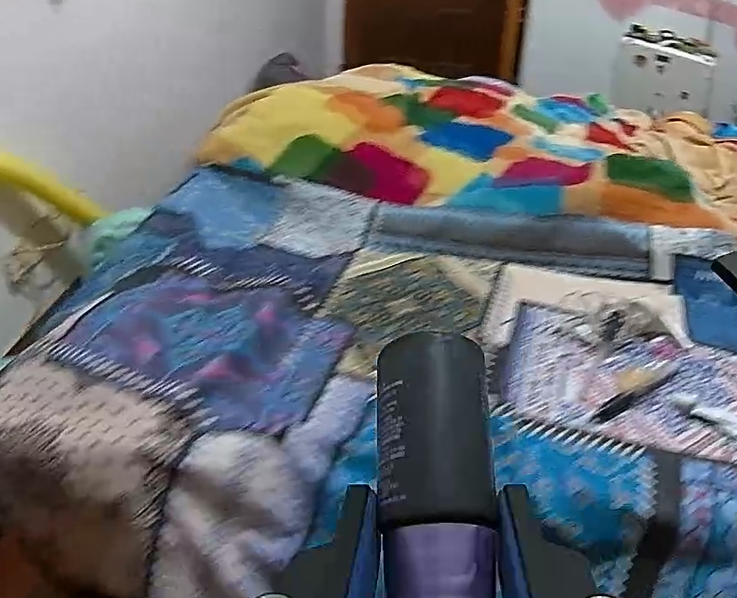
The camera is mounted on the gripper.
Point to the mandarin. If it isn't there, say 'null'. null
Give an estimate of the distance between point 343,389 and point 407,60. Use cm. 273.4
